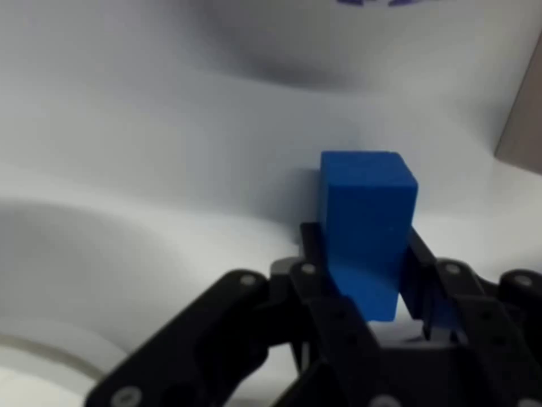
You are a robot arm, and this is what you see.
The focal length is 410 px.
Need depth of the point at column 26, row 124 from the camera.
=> 17.0 centimeters
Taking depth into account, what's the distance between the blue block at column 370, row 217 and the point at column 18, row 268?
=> 15.4 centimeters
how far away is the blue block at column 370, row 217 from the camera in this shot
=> 14.4 centimeters
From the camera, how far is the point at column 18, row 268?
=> 18.6 centimeters
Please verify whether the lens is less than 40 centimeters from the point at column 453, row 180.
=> yes
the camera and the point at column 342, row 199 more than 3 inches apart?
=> yes
